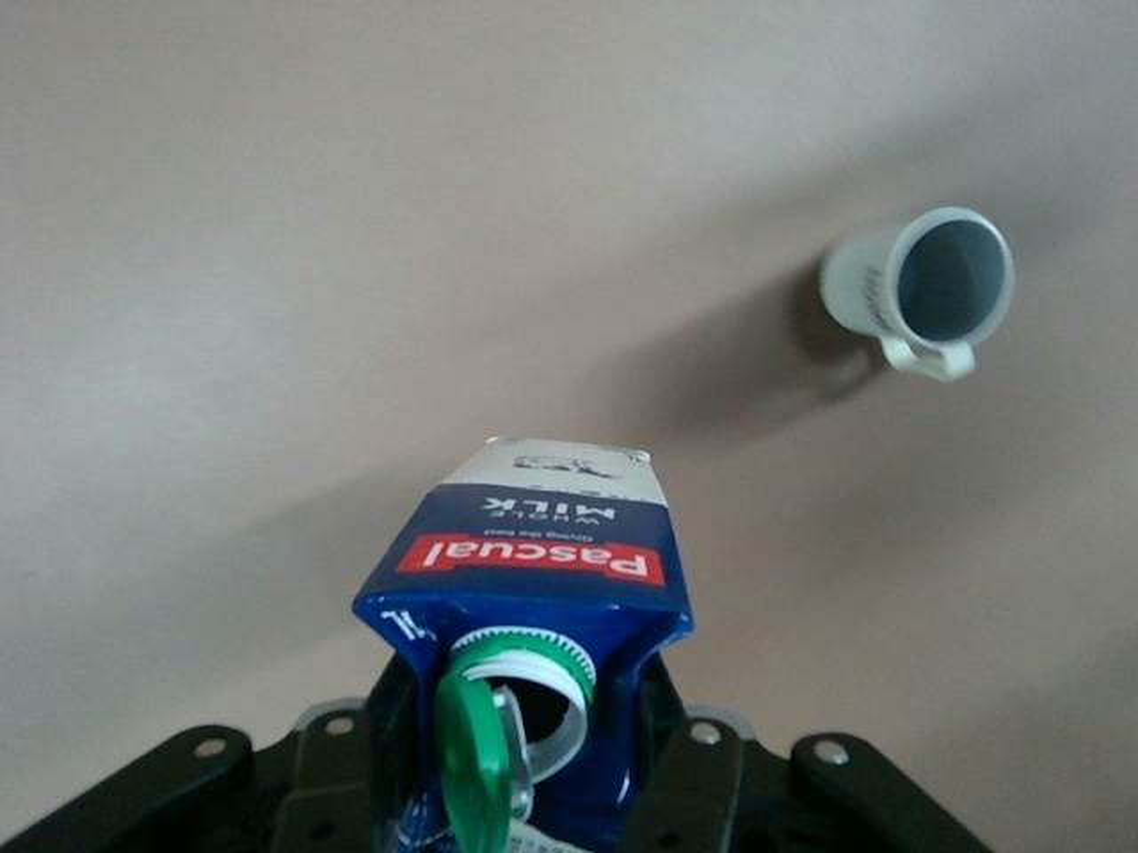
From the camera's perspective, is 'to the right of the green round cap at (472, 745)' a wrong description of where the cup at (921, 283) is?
No
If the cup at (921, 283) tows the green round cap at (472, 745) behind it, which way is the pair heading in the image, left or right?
Right
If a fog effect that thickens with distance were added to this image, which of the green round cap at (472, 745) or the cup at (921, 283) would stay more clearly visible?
The green round cap
